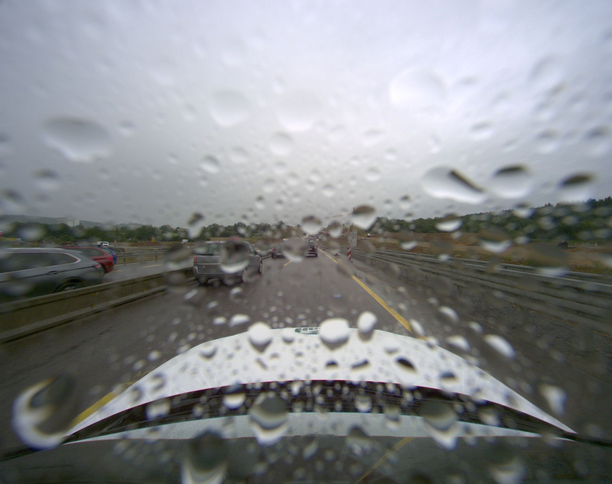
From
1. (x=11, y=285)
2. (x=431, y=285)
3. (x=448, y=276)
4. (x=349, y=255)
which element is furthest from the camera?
(x=349, y=255)

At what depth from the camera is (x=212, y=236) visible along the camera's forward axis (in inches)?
295

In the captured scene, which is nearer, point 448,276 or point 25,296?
point 25,296

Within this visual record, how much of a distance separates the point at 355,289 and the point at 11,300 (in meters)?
16.5

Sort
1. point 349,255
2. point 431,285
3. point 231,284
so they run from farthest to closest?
point 349,255 → point 431,285 → point 231,284

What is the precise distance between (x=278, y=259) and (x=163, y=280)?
15087 millimetres

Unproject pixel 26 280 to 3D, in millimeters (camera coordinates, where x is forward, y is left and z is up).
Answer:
(4417, 5479, -750)

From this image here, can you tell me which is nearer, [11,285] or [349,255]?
[11,285]

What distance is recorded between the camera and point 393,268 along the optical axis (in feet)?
46.9

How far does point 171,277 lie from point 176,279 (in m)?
0.21

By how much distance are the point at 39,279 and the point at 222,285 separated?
393 cm

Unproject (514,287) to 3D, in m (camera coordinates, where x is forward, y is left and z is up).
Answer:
(4.38, -3.90, -0.88)

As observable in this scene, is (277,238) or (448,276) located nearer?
(448,276)

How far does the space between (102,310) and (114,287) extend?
0.63 m

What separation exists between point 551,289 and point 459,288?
2771 mm

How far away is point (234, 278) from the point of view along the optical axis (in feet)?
25.0

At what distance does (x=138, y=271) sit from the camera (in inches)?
256

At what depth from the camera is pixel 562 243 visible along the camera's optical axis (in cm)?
2893

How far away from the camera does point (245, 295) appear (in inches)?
266

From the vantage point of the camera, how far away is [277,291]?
23.3 ft

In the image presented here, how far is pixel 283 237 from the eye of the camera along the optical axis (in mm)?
22912

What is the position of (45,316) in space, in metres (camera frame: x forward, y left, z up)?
(4.12, 4.77, -1.34)

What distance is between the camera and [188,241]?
297 inches
